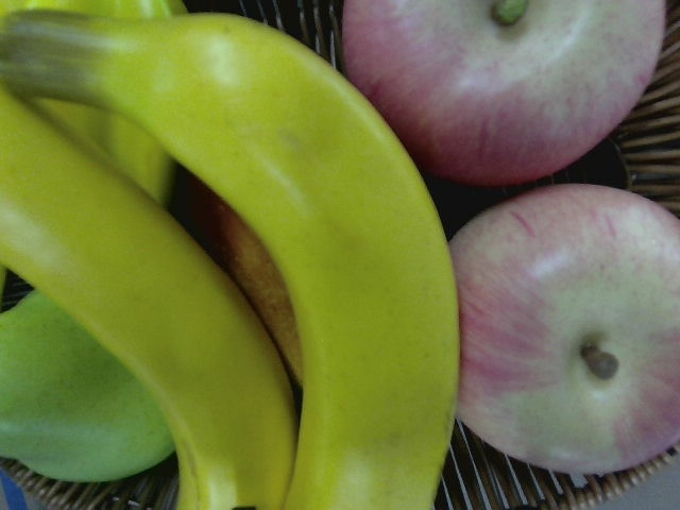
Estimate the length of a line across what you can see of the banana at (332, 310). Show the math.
True size: about 12.2 cm
Edges: (142, 21), (439, 472)
Size in pixels = sqrt((439 - 142)^2 + (472 - 21)^2) = 540 px
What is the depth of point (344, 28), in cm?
13.3
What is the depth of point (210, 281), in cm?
13.1
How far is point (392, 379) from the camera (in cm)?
11.2
